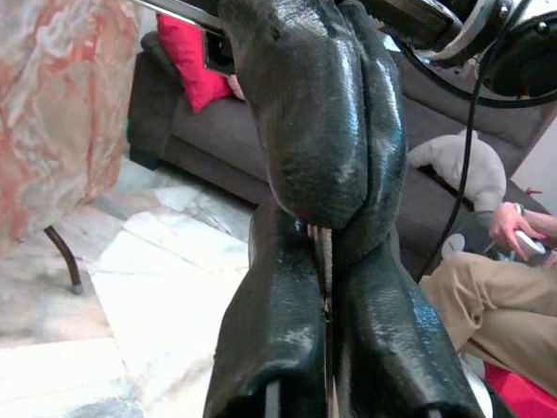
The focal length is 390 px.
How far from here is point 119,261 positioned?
1.082 metres

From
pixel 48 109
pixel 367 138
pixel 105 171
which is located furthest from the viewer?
pixel 105 171

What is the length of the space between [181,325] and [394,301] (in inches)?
40.00

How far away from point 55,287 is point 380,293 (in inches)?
41.13

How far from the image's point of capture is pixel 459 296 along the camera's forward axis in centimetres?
76.9

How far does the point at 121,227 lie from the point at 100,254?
15.1 cm

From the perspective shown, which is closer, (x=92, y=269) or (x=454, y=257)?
(x=454, y=257)

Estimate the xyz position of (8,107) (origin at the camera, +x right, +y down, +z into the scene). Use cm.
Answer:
(-42.5, -16.0, 60.6)

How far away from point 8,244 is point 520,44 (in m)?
0.834

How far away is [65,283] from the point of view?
3.113 ft

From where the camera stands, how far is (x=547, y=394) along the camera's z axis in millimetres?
766

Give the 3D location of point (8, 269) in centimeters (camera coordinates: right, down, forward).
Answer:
(-64.0, 14.5, 91.6)

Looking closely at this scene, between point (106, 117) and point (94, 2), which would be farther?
point (106, 117)

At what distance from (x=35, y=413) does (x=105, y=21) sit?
77.0 centimetres

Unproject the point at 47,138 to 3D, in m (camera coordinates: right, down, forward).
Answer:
(-0.431, -0.131, 0.719)

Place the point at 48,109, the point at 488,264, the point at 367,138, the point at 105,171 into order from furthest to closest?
the point at 105,171, the point at 488,264, the point at 48,109, the point at 367,138

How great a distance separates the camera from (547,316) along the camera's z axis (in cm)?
78.2

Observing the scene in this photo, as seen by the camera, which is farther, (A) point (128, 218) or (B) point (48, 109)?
(A) point (128, 218)

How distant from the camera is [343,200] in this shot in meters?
0.062

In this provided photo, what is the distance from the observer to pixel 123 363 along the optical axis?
85.4cm

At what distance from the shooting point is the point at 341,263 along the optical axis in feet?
0.218

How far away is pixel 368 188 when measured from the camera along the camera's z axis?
63 mm

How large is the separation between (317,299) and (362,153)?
25 mm
